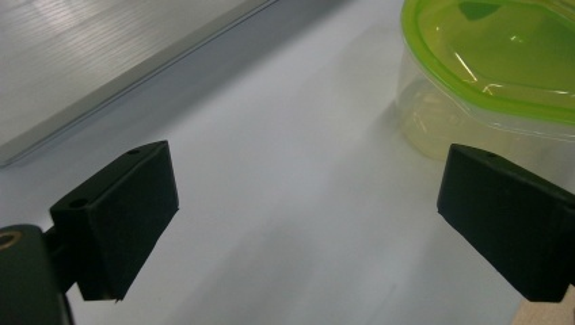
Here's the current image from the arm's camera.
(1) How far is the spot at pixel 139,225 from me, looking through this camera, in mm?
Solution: Approx. 80 millimetres.
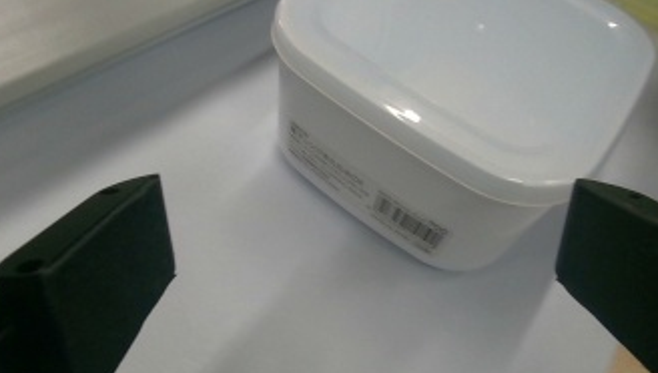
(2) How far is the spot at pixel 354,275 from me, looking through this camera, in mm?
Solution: Approx. 162 millimetres.
